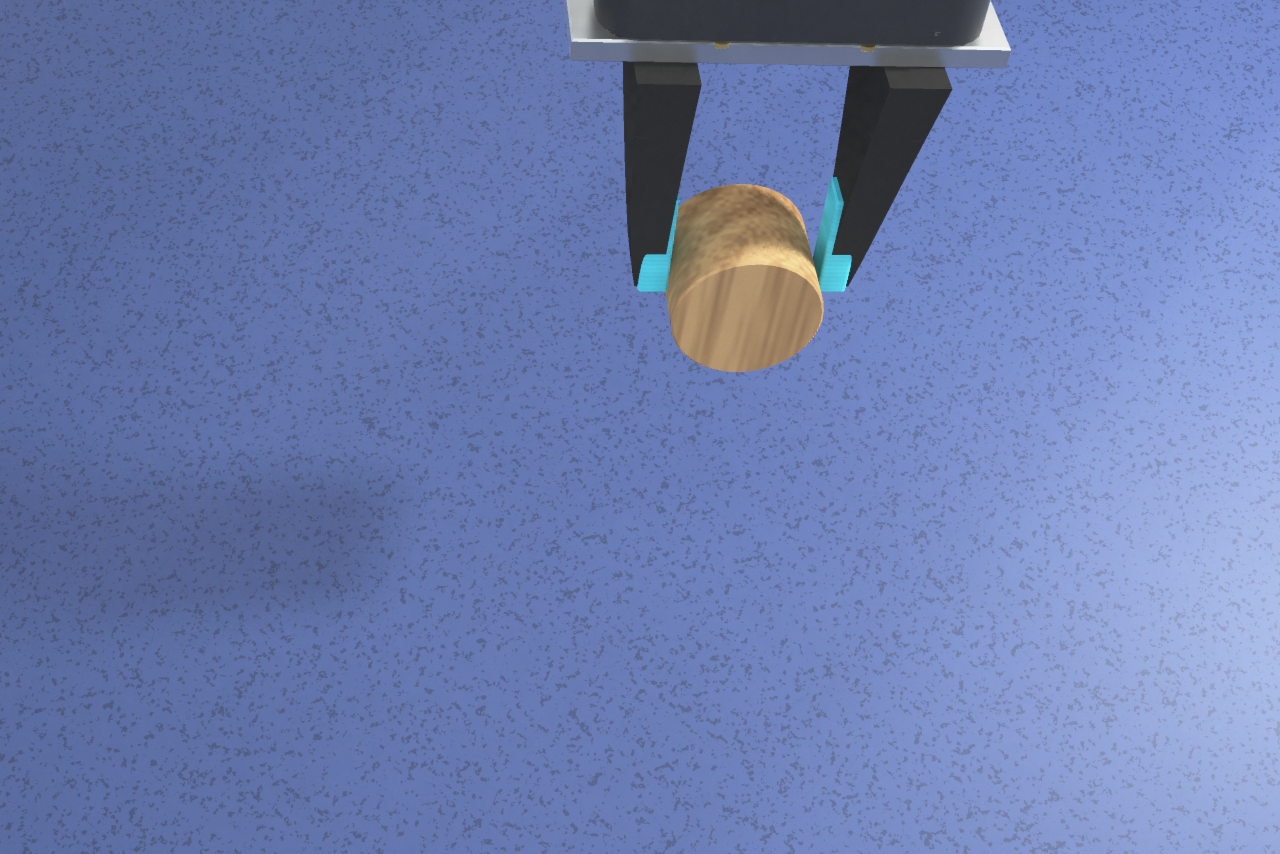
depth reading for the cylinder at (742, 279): 16.9 inches
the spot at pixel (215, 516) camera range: 21.0 inches
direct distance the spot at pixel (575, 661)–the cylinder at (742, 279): 5.6 inches
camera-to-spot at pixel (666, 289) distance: 17.5 inches
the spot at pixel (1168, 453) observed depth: 21.7 inches
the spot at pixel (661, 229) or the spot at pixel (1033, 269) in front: the spot at pixel (661, 229)
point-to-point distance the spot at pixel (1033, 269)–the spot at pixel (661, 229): 8.1 inches
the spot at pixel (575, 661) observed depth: 20.1 inches
